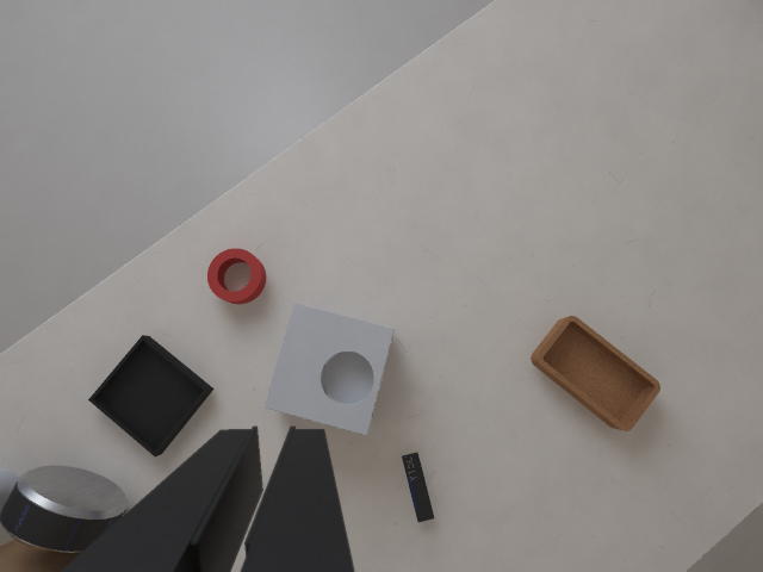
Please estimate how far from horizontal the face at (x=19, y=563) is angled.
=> 90 deg.
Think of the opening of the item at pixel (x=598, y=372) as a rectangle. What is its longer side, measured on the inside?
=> 92 mm.
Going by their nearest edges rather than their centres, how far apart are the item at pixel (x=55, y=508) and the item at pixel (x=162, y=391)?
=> 38 mm.
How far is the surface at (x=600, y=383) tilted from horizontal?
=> 0 deg.
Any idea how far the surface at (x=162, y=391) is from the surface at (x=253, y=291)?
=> 126 mm.
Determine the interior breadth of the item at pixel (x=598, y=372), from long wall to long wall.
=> 46 mm.
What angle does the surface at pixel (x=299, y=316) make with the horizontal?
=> 0 deg.
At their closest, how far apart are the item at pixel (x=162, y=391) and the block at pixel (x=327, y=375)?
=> 61 mm.
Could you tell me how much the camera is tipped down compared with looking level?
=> 80 deg.
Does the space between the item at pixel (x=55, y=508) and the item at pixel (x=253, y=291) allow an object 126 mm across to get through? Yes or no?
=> Yes.
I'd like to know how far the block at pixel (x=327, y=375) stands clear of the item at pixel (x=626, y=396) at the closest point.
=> 131 mm.
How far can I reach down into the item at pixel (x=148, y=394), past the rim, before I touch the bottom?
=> 10 mm.
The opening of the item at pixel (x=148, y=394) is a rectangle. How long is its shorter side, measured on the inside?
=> 68 mm.
